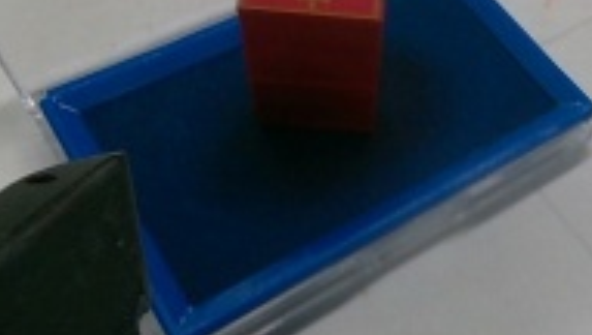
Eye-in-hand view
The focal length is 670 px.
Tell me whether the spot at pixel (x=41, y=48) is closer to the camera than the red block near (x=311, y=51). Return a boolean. False
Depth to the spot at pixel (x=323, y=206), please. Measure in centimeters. Roughly 17.5 cm
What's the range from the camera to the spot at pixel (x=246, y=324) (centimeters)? Roughly 16.1 cm
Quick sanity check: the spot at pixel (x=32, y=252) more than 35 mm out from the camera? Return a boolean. True
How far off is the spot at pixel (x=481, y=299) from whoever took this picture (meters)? Roughly 0.172 m
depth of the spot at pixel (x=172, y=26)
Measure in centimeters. Roughly 23.1 cm
